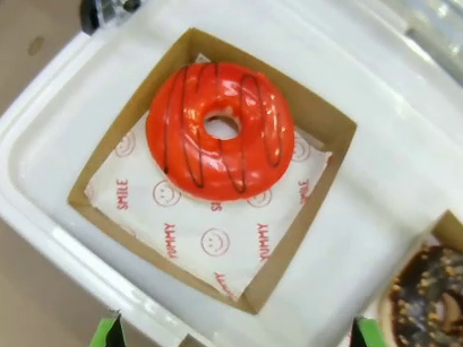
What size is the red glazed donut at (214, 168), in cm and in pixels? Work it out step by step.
Actual size ≈ 8.9 cm
Edge pixels: (146, 131), (293, 131)
Size in pixels = 293 − 146 = 147 px
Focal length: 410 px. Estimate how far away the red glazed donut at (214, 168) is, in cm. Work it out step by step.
Distance from the camera = focal length × actual size ÷ size in pixels = 410 × 8.9 ÷ 147 = 24.8 cm
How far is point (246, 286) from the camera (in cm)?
25.8
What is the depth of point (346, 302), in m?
0.266
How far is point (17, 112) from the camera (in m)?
0.233
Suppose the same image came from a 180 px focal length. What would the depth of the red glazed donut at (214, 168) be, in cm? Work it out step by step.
Distance from the camera = focal length × actual size ÷ size in pixels = 180 × 8.9 ÷ 147 = 10.9 cm
